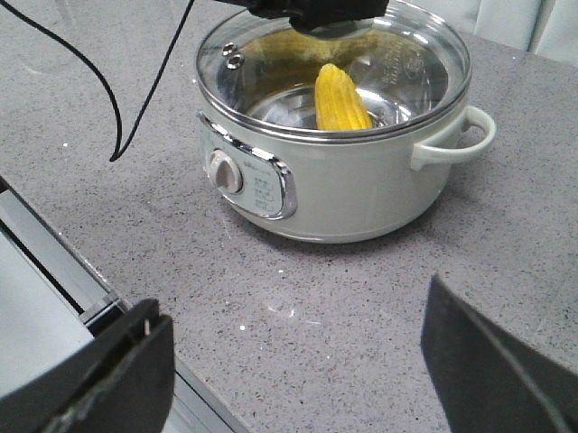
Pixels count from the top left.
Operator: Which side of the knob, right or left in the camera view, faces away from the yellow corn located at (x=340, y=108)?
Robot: left
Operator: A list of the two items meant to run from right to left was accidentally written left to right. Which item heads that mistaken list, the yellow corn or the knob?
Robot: the knob
